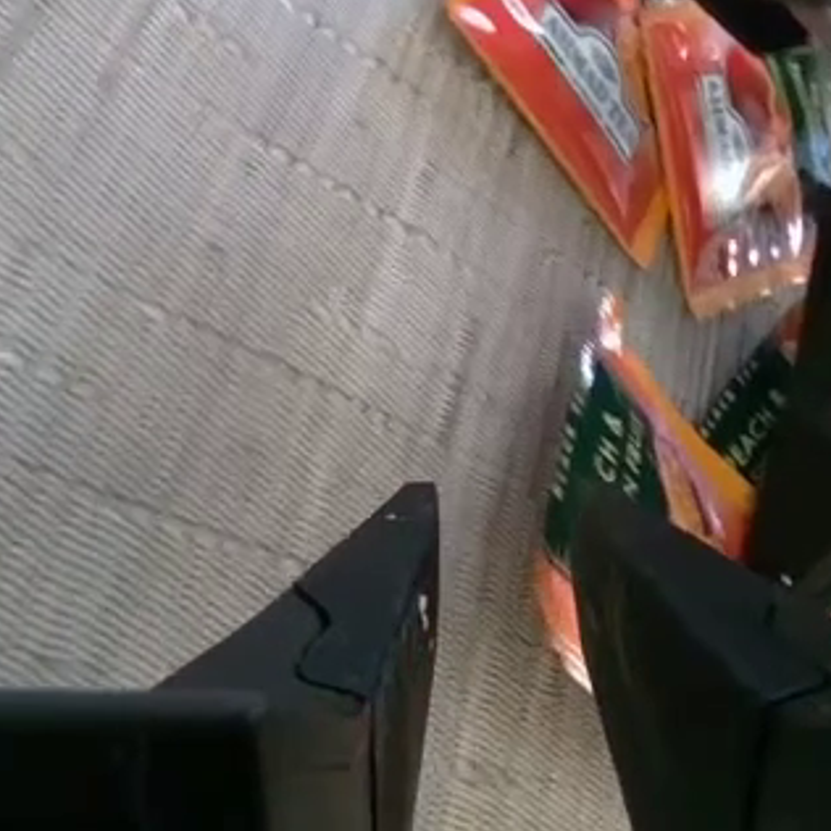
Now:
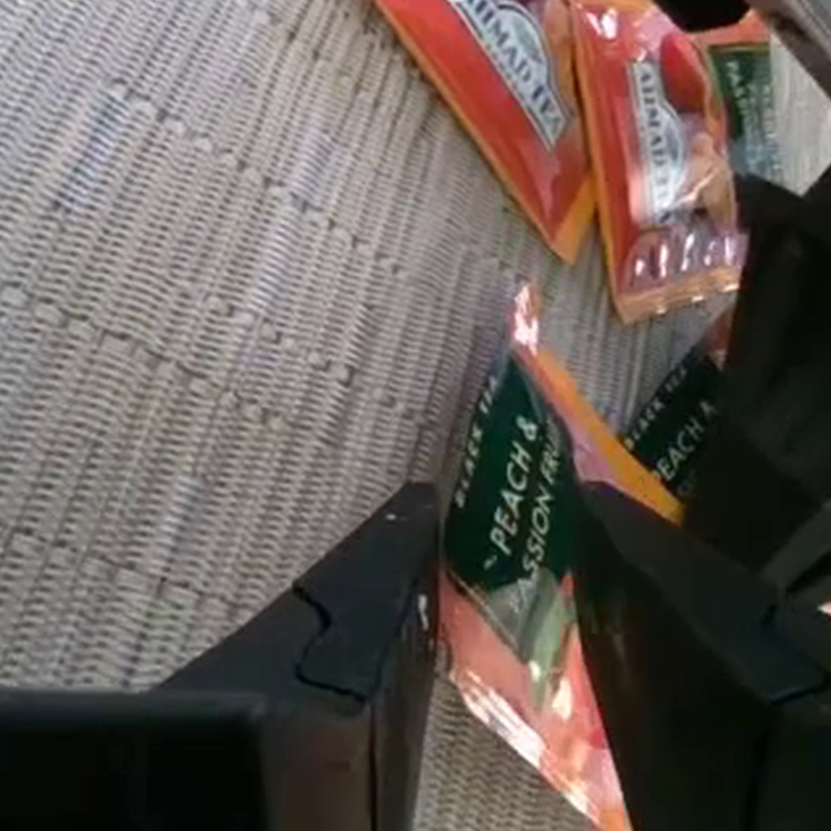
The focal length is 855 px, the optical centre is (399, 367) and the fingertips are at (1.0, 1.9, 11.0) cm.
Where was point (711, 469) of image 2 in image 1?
[779, 457]
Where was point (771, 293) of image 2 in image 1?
out of view
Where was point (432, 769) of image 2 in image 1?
[538, 729]
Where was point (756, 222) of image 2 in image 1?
[823, 225]
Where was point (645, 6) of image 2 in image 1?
[711, 22]
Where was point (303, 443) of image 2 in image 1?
[420, 443]
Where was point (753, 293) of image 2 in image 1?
[822, 294]
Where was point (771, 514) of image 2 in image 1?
out of view
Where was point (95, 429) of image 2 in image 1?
[254, 438]
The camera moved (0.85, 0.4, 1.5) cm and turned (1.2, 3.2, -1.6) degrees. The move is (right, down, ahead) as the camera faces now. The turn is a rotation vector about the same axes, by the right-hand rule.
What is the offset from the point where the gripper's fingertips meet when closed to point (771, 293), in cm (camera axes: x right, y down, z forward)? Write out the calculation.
In image 1: out of view, so can't triangulate
Depth: about 14.7 cm
Right of the camera = (x - centre x) * depth / focal length = (771 - 399) * 14.7 / 855 = 6.4 cm
Down from the camera = (y - centre y) * depth / focal length = (293 - 367) * 14.7 / 855 = -1.3 cm
From the fingertips = (right, down, depth) - fingertips = (6.4, -1.3, 14.7) - (1.0, 1.9, 11.0) = (5.4, -3.2, 3.7) cm
Is that point where the fingertips would close? no
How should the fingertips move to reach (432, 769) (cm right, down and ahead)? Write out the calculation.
In image 1: (538, 729)
Lens distortion: small
Corrected for the turn = (538, 729) rotated by (-1.2, -3.2, 1.6) degrees = (480, 751)
Parallax in x = 480 - 432 = 48 px
Pixels from centre = 480 - 399 = 81 px
Depth = (focal length * move right - pixels from centre * move ahead) / parallax = (855 * 0.85 - 81 * 1.5) / 48 = (726.75 - 121.5) / 48 = 605.25 / 48 = 12.6 cm
Right of the camera = (x - centre x) * depth / focal length = (432 - 399) * 12.6 / 855 = 0.5 cm
Down from the camera = (y - centre y) * depth / focal length = (769 - 367) * 12.6 / 855 = 5.9 cm
From the fingertips = (right, down, depth) - fingertips = (0.5, 5.9, 12.6) - (1.0, 1.9, 11.0) = (-0.5, 4.0, 1.6) cm
Is that point where the fingertips would close? no
